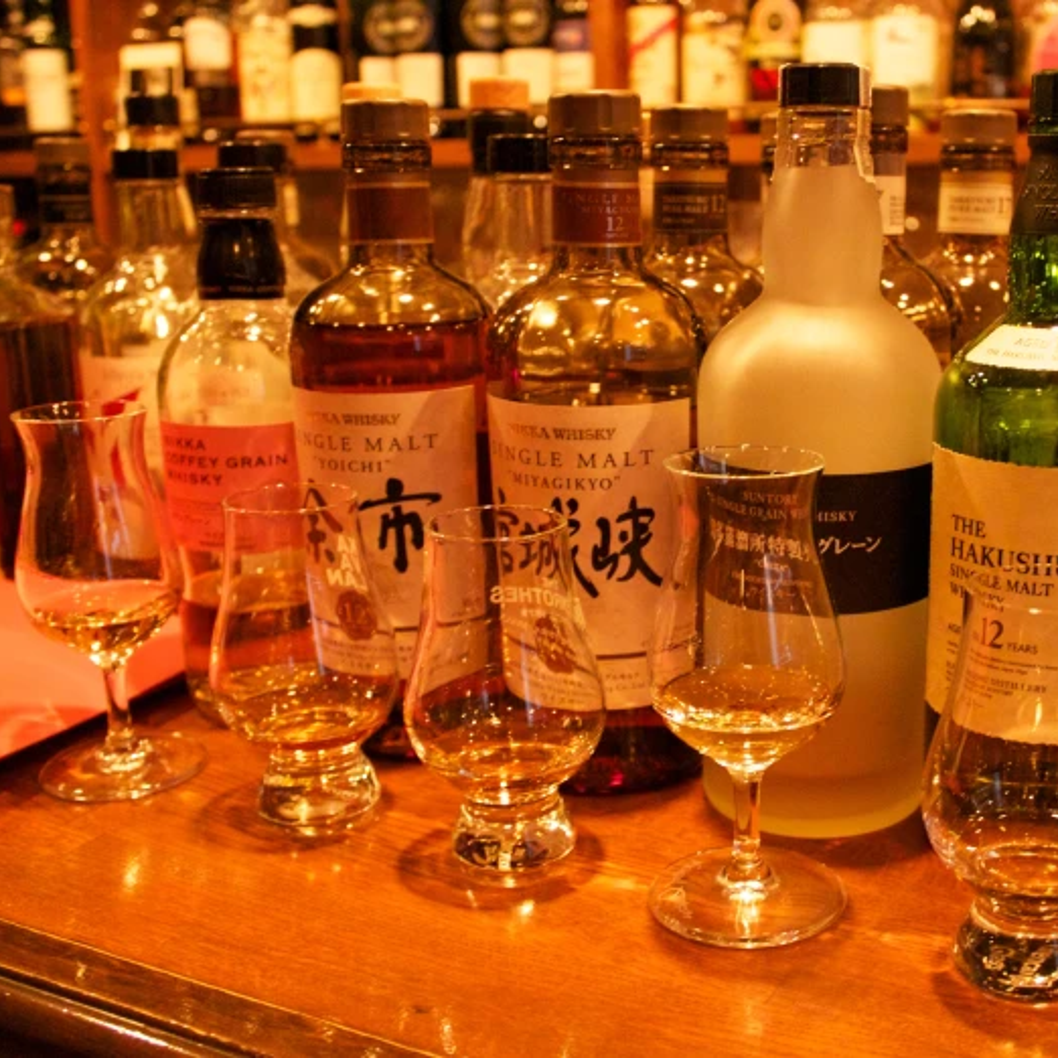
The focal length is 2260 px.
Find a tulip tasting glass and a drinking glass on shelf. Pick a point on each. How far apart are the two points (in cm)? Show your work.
Tulip tasting glass: at (1038, 791), depth ≈ 67.9 cm
Drinking glass on shelf: at (746, 682), depth ≈ 70.1 cm
Offset across the image ≈ 9.3 cm
Depth offset = 70.1 − 67.9 = 2.2 cm
Straight-line distance = √(offset across the image² + depth offset²) = √(9.3² + 2.2²) = 9.6 cm
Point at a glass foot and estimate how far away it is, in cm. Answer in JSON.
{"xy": [746, 902], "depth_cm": 71.4}
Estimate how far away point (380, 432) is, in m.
0.799
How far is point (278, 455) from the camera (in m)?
0.848
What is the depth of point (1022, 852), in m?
0.677
